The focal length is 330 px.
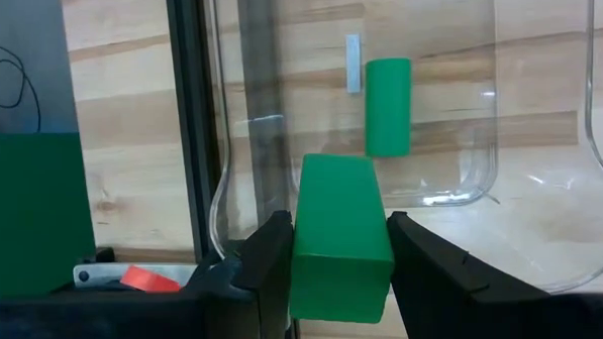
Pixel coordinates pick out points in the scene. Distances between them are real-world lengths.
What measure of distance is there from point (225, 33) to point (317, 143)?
111 millimetres

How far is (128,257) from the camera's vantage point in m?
0.30

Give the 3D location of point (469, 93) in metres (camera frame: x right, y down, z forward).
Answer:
(0.113, -0.051, 0.216)

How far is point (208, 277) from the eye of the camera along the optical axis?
2.55 inches

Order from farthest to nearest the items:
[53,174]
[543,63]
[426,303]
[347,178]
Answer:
1. [53,174]
2. [543,63]
3. [347,178]
4. [426,303]

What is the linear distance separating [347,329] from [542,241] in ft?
0.51

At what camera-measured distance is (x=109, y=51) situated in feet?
0.92

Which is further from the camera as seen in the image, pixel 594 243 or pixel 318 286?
pixel 594 243

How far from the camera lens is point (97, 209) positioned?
302 mm

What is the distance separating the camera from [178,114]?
27.0 cm

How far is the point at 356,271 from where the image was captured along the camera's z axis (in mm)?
90

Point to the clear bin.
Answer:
(550, 216)

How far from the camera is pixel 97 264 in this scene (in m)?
0.28

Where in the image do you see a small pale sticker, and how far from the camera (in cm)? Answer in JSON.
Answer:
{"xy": [354, 62], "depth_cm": 23.2}

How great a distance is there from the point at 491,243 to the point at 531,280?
0.04 meters

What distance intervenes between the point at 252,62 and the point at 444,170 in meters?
0.16

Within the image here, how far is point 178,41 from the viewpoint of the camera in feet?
0.80

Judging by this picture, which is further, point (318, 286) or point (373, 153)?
point (373, 153)

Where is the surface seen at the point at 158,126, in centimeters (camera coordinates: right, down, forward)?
(-12.0, -3.6, 27.6)
